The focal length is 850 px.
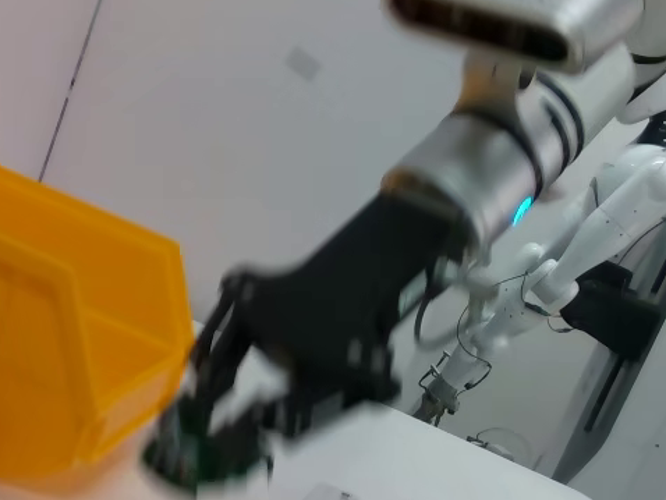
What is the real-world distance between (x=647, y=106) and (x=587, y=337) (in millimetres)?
570

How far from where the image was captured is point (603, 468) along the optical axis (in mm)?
1912

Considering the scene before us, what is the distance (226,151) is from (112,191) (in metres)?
0.119

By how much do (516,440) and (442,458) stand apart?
1515 mm

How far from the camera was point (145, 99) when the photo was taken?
0.820m

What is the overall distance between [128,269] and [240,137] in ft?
1.069

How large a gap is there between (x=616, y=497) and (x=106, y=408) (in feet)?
5.784

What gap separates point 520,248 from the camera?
220.3 centimetres

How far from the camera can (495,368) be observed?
83.63 inches

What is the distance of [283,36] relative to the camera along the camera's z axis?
800mm

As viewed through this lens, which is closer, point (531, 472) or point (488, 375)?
point (531, 472)

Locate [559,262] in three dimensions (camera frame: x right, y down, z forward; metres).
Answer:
(0.502, 0.028, 1.877)

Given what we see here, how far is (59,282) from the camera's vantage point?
0.385 m

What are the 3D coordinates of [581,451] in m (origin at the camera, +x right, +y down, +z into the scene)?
(0.570, 0.464, 1.930)

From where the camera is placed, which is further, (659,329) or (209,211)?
(659,329)

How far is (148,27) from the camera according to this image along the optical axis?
32.05 inches

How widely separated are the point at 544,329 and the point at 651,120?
1.847ft

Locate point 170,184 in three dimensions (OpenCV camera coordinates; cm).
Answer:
(-15.6, -6.3, 82.3)

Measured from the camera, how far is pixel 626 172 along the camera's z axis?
1913 millimetres

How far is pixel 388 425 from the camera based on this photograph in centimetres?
71.5
